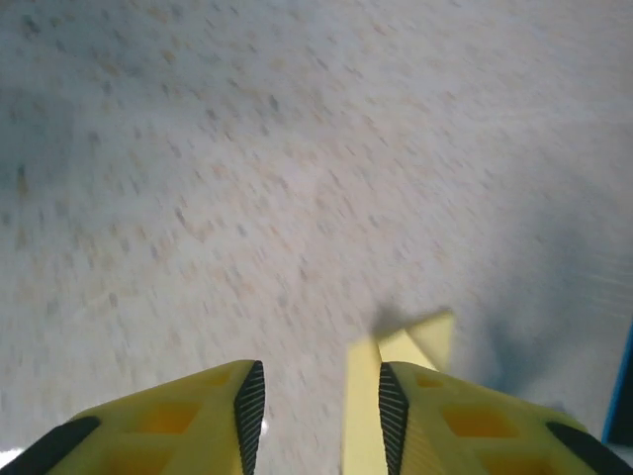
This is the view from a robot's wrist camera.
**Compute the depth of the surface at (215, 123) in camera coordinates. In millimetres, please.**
141

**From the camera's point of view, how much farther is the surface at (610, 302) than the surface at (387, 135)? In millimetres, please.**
293

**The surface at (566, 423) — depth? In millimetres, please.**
61

